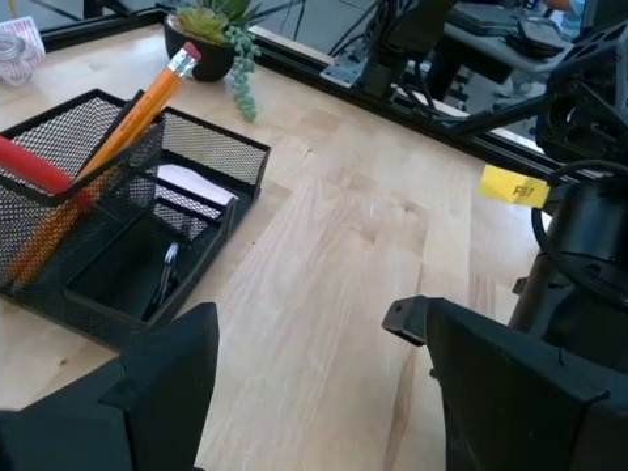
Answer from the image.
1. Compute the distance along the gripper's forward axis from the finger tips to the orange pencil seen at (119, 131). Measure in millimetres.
161 mm
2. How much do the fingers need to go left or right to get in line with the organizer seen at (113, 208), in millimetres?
114 mm to the left
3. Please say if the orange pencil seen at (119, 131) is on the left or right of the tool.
Left
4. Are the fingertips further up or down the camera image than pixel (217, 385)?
Up
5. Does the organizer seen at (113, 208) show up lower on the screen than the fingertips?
No
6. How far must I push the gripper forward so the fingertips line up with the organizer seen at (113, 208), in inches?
6.2 in
